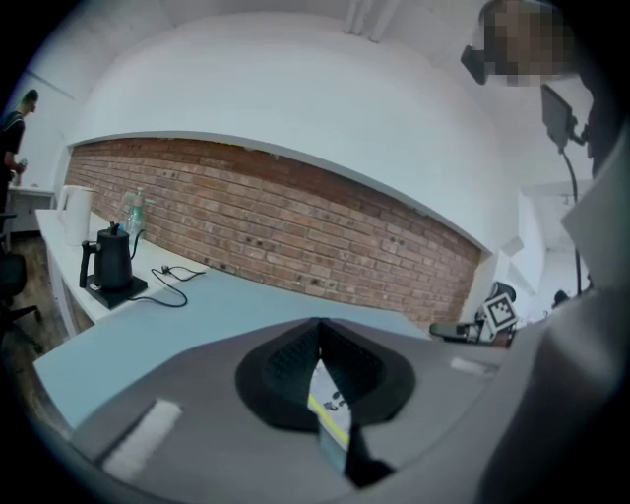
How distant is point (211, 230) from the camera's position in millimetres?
684

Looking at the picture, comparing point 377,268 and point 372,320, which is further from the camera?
point 377,268

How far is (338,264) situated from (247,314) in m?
0.505

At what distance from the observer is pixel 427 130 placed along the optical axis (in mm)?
649

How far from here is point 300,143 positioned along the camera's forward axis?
0.580 m

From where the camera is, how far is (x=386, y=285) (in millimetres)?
848

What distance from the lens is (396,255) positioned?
2.753 ft

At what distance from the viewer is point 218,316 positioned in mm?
385

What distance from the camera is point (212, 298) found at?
0.457 meters

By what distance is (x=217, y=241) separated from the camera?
693 millimetres

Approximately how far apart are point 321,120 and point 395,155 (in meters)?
0.404

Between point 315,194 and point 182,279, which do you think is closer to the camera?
point 182,279

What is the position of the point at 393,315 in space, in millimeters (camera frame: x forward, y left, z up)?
(806, -464, -423)

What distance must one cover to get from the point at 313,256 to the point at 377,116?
32.79 inches

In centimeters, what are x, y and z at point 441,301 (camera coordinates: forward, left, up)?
(94.5, -99.1, -44.2)

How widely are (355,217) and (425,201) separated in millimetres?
403

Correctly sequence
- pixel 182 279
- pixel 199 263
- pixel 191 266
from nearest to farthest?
pixel 182 279 < pixel 191 266 < pixel 199 263
